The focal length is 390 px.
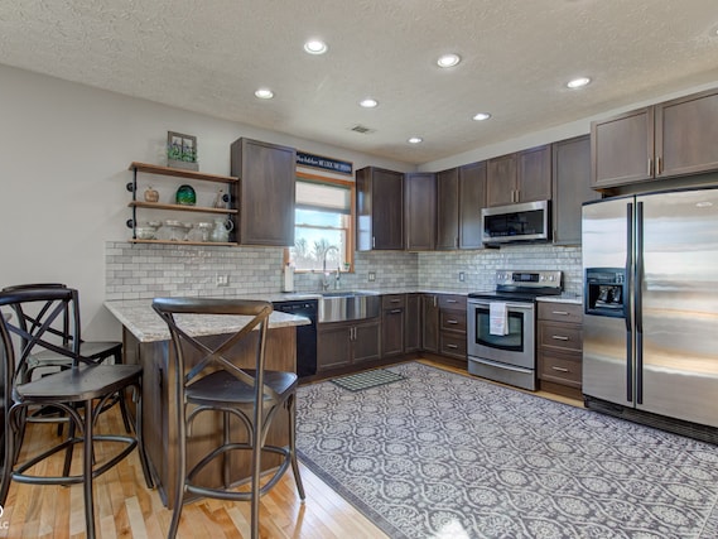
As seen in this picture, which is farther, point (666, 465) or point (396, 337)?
point (396, 337)

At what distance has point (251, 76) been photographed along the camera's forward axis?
3.12 m

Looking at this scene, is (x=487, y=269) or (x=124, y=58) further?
(x=487, y=269)

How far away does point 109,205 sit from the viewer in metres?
3.44

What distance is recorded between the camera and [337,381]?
416cm

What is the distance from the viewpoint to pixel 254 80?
3180 millimetres

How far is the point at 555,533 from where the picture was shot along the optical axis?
1.78 m

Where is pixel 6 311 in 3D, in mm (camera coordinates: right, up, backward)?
(-2730, -323, -3004)

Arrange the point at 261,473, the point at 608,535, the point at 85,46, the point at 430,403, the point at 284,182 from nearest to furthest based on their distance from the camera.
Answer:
the point at 608,535 → the point at 261,473 → the point at 85,46 → the point at 430,403 → the point at 284,182

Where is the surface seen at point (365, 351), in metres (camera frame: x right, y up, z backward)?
(0.07, -0.96, -4.57)

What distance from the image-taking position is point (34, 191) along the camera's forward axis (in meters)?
3.13

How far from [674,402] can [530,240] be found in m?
1.88

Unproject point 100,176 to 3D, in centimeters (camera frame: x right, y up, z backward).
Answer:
(-227, 82, -340)

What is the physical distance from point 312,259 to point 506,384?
2592mm

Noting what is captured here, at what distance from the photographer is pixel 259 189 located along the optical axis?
13.1 feet

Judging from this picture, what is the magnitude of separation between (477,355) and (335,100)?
3.00 metres

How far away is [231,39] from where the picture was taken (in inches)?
103

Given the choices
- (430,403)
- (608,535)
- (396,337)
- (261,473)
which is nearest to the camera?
(608,535)

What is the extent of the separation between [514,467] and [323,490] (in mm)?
1147

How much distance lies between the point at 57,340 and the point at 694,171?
16.7ft

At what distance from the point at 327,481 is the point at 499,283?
332 centimetres

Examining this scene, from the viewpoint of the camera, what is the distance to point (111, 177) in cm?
345
